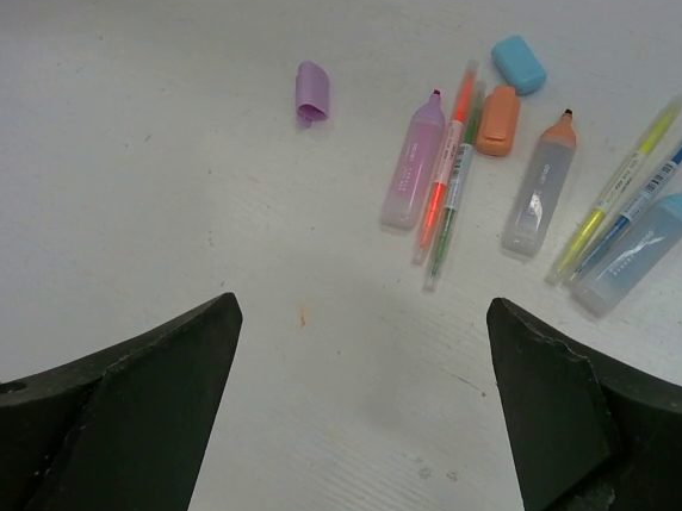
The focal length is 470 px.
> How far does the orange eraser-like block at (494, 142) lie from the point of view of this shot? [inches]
12.0 inches
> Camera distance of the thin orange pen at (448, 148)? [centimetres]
31.3 centimetres
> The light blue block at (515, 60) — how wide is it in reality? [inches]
0.9 inches
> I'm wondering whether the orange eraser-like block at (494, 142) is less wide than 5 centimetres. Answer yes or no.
Yes
